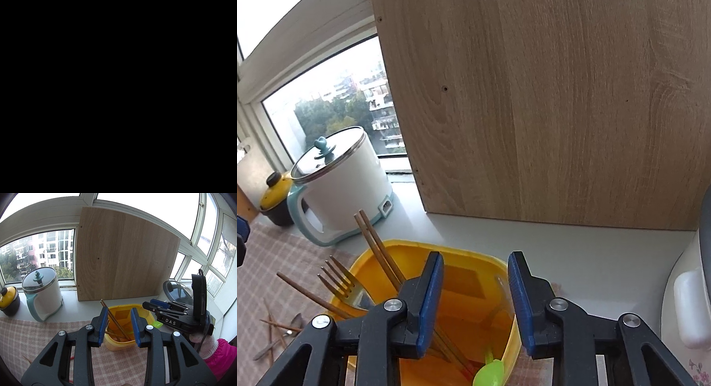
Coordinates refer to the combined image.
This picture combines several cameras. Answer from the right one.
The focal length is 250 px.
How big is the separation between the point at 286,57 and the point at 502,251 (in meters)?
0.593

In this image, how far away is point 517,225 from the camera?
0.369m

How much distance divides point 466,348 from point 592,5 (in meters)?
0.400

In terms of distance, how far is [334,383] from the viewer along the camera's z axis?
0.049m

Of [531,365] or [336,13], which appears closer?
[531,365]

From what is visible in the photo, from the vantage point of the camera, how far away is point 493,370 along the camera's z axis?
108 millimetres

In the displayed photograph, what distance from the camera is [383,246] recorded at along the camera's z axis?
0.632 ft

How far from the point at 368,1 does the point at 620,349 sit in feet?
1.480

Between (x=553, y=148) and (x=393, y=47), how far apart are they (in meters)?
0.251

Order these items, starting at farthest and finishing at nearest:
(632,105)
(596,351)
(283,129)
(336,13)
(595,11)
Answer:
(283,129) → (336,13) → (632,105) → (595,11) → (596,351)

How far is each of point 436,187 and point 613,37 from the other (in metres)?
0.326

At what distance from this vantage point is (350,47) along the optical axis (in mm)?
383

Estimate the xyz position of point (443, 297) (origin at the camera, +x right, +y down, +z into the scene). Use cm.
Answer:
(-3.2, 11.0, 24.2)

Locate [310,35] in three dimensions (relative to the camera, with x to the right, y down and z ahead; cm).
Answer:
(-31.1, -29.9, 31.6)

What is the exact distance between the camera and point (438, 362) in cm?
22.5

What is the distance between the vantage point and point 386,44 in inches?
10.93

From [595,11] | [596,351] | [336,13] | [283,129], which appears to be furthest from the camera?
[283,129]

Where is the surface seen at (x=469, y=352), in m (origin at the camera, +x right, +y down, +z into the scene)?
(-0.006, 0.178, 0.233)

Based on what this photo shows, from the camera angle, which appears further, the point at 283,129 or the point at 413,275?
the point at 283,129

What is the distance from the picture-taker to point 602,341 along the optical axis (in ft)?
0.206

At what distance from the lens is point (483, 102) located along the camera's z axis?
0.287 metres

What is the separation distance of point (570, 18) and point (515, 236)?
0.298 metres

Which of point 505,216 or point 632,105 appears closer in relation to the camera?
point 632,105
